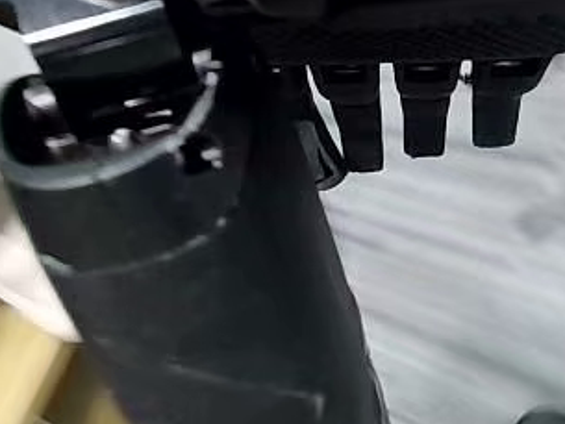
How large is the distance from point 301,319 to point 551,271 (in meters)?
0.529

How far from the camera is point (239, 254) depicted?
0.216 feet

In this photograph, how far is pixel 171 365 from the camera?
0.073m

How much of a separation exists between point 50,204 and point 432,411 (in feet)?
1.814

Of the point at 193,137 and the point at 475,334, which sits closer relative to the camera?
the point at 193,137

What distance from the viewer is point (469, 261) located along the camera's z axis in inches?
22.68

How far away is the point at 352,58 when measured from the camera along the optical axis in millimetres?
70

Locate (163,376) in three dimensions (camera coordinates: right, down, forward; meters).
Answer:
(-0.015, 0.021, 0.074)

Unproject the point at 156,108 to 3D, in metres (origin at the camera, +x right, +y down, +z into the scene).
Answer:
(-0.013, -0.011, 0.062)

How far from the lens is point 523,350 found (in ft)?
1.703

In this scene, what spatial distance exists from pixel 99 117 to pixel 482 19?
43mm

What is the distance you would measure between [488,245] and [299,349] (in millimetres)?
540

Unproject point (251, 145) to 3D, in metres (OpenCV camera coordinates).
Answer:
(-0.003, -0.008, 0.064)

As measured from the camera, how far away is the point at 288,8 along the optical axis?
5.7cm

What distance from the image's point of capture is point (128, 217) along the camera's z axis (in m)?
0.060

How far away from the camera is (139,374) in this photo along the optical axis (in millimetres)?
74

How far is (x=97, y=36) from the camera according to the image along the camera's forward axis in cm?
5.8

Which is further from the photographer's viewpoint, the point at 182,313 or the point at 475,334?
the point at 475,334

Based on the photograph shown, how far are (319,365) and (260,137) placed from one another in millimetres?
34

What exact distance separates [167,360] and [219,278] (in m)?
0.014

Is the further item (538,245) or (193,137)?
(538,245)
